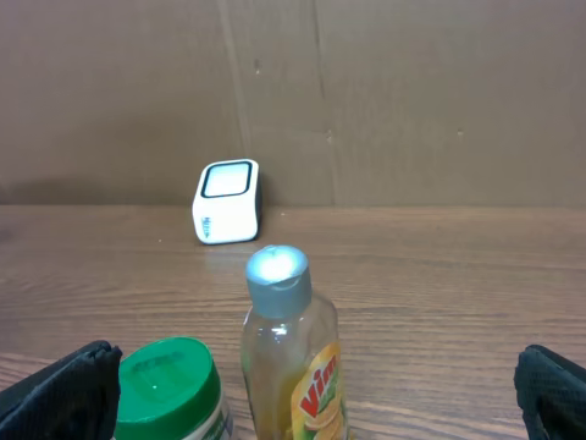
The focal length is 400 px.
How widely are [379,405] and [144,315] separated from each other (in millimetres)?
277

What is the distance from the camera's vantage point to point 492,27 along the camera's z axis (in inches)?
18.77

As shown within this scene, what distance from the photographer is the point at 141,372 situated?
9.95 inches

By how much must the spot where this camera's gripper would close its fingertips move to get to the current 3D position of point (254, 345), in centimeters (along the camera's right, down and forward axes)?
(-2.7, 2.8, 10.5)

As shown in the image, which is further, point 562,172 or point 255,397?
point 562,172

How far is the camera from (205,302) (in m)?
0.46

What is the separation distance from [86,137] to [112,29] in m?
0.22

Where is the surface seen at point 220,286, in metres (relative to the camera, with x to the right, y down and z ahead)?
(-0.085, 0.079, 0.482)

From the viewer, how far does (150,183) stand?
0.77 m

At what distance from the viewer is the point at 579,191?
0.52 metres

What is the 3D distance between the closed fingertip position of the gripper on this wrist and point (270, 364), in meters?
0.11

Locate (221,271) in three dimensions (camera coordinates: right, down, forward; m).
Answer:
(-0.090, 0.066, 0.514)

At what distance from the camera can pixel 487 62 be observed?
0.49 m

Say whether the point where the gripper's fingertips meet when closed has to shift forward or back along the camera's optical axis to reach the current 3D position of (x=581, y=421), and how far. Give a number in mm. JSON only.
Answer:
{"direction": "back", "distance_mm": 27}

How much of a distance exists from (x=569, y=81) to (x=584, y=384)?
544mm

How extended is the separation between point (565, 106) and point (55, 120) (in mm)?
860

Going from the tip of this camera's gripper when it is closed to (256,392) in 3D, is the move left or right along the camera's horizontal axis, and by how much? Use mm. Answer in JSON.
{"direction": "left", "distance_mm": 27}

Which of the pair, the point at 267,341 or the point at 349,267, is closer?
the point at 267,341

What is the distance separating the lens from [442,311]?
38.1cm

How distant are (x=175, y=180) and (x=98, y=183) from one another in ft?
0.60

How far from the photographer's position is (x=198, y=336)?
15.94 inches

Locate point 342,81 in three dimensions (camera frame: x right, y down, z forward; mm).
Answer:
(72, -201, 568)

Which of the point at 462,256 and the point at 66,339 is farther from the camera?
the point at 462,256

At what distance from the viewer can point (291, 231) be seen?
0.59m

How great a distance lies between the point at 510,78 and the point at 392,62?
0.16 metres

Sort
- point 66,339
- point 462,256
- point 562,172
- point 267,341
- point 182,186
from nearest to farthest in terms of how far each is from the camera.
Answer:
point 267,341
point 66,339
point 462,256
point 562,172
point 182,186

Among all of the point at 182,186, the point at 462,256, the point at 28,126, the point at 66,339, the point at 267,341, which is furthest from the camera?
the point at 28,126
